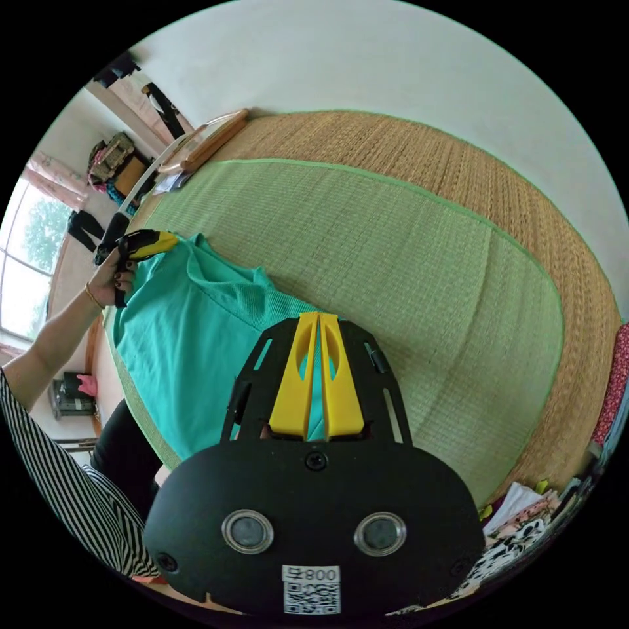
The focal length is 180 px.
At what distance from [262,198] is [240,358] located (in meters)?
0.33

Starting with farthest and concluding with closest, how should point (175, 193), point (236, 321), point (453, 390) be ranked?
1. point (175, 193)
2. point (236, 321)
3. point (453, 390)

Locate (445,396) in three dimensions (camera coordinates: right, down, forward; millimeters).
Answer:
(172, 99, 195)

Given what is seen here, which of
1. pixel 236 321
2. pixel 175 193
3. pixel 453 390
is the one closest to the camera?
pixel 453 390

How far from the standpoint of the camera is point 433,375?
20.6cm

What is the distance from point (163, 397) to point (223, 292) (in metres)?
0.28

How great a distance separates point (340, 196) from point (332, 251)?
12.1cm

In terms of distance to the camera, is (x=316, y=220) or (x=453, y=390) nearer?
(x=453, y=390)

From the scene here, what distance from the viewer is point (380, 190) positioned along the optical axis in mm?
273

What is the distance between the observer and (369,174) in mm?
284

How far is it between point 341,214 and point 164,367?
0.46 metres

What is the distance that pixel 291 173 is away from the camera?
0.33m

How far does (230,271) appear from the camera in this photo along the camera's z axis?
0.30 metres

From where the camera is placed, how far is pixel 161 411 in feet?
0.98

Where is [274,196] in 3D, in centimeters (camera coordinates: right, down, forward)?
(-8.7, -26.1, 33.1)

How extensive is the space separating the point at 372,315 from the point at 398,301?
0.04m

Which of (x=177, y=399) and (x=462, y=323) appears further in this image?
(x=177, y=399)

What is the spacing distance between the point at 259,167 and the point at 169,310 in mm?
417

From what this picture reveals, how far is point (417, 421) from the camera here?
0.20 metres

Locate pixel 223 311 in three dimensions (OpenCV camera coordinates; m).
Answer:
(-0.156, -0.015, 0.287)

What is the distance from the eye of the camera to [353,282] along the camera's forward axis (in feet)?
0.85

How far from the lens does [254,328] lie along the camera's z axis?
0.27m
